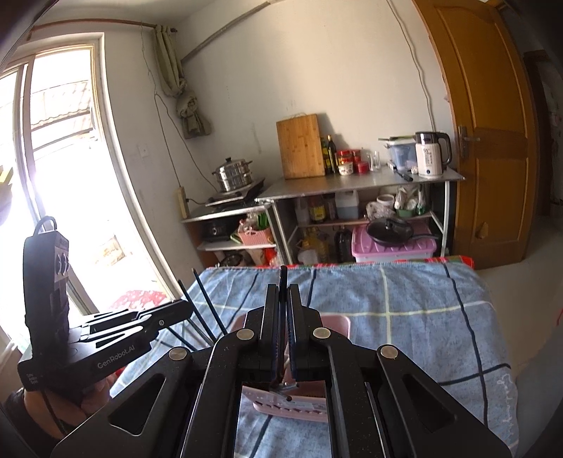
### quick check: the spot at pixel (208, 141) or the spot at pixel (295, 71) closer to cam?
The spot at pixel (295, 71).

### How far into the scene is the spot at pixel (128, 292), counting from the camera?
About 2.11 m.

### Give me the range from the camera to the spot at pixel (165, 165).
About 1.35 m.

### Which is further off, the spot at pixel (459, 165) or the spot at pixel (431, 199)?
The spot at pixel (431, 199).

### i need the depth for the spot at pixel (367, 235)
About 1.34 m.

